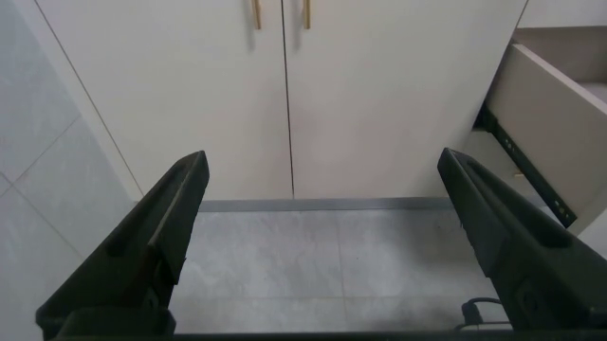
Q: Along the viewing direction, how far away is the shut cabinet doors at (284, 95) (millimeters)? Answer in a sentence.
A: The shut cabinet doors at (284, 95) sit about 647 mm away.
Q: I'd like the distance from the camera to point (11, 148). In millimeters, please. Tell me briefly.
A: Close to 492 mm.
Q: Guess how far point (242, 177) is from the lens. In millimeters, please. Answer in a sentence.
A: That's 815 mm.
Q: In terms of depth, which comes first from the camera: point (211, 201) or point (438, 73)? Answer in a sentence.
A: Point (438, 73) is nearer.
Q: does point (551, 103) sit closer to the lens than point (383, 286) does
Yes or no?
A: Yes.
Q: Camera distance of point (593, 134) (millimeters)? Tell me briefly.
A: Somewhere near 435 mm.
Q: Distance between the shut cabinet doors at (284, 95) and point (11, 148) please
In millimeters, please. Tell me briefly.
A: Around 477 mm, point to point.
